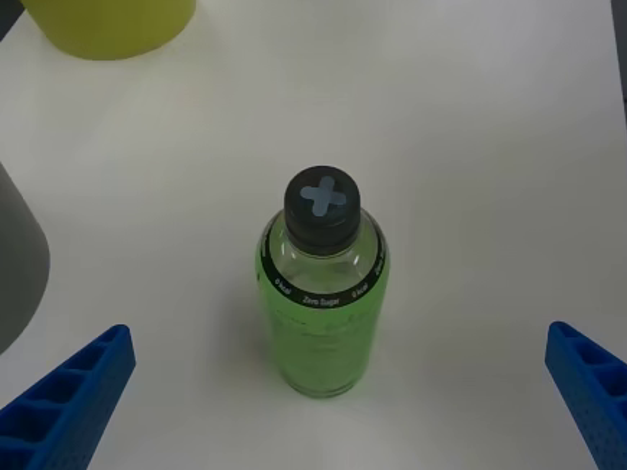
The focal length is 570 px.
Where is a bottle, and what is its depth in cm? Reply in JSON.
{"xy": [323, 277], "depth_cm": 23.8}
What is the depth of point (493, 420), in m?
0.363
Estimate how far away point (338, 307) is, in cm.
24.5
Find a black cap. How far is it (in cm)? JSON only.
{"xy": [316, 209], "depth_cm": 21.7}
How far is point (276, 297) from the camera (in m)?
0.250
